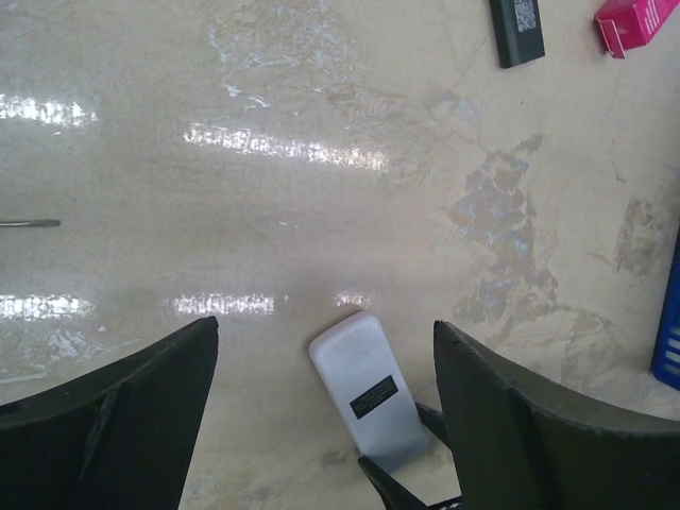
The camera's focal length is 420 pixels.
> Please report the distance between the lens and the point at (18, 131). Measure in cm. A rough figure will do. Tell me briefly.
Roughly 20 centimeters.
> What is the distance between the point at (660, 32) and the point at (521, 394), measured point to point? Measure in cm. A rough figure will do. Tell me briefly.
Best guess: 48 centimeters.
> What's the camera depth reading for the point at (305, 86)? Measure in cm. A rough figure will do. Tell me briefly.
Looks like 26 centimeters.
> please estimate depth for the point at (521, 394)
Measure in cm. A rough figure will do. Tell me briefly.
Depth: 8 centimeters.
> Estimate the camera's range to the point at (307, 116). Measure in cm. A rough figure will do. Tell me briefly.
26 centimeters from the camera.
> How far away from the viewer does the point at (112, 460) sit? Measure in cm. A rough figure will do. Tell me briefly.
Close to 8 centimeters.
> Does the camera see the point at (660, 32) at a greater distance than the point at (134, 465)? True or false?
true
